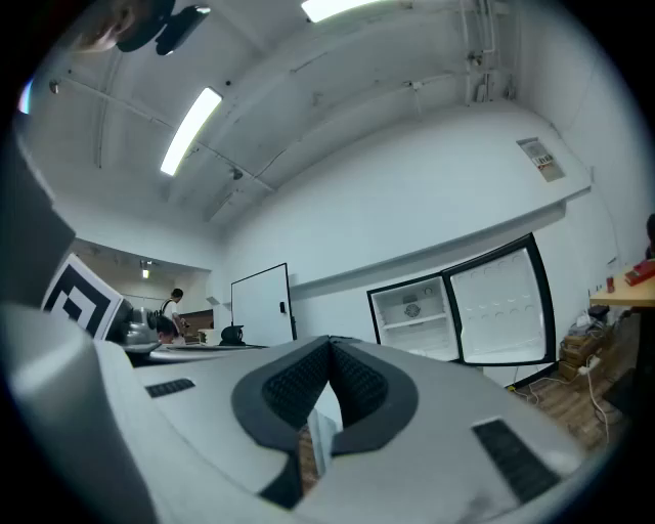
Prompt: Quick one: depth of the spot at (258, 331) in m? No need to be exact. Return JSON.
Response: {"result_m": 1.7}

Prompt: distance from the spot at (455, 192) to the spot at (258, 331) in m? No need to be exact. Return JSON.
Response: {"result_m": 2.5}

Prompt: Distance of the spot at (353, 230) relative to the spot at (440, 134) in m? No need to be exact. Return JSON.
Response: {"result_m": 1.5}

Prompt: Is the spot at (455, 192) at a shallower depth than the spot at (352, 142)? Return JSON.
Response: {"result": true}

